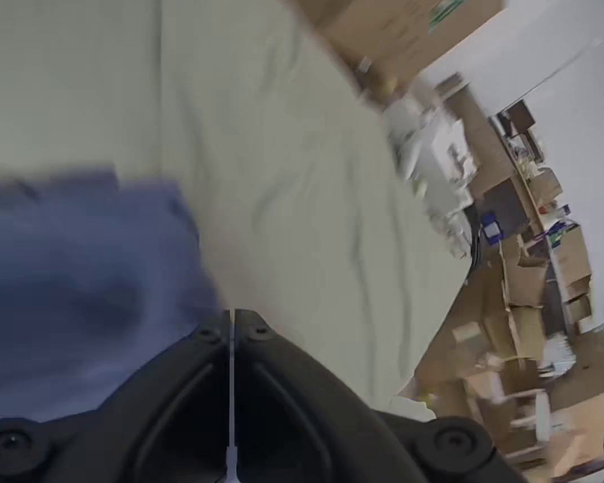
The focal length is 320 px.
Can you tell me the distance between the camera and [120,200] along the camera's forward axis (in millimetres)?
170

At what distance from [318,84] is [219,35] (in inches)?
8.93

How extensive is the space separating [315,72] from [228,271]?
451 millimetres

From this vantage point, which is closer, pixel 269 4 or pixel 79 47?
pixel 79 47

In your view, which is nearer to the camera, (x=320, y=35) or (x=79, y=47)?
(x=79, y=47)

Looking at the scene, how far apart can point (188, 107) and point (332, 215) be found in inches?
7.91

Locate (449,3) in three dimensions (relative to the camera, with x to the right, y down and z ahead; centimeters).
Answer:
(40.7, -55.4, 60.5)

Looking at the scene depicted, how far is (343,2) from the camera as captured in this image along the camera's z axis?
56.4cm

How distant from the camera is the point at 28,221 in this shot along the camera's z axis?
123mm

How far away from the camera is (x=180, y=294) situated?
0.190m

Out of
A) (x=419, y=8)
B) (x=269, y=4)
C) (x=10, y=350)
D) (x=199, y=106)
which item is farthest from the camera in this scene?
(x=419, y=8)

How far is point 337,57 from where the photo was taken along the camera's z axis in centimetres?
68.6

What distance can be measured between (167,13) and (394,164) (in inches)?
21.13

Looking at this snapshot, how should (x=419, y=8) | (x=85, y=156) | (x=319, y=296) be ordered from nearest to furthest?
(x=85, y=156) < (x=319, y=296) < (x=419, y=8)

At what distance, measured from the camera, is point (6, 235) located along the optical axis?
11.3 centimetres

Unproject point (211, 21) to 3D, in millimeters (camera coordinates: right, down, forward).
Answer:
(-104, -275, 324)

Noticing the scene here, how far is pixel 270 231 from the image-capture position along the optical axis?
0.914 ft

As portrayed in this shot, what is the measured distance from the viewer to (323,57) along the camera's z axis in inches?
24.27

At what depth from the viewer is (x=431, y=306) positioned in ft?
1.671

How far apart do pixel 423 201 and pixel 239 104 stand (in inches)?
19.38

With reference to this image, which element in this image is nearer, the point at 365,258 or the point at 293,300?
the point at 293,300

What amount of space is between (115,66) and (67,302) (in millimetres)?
185

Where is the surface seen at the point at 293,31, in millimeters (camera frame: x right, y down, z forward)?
(-1, -413, 548)
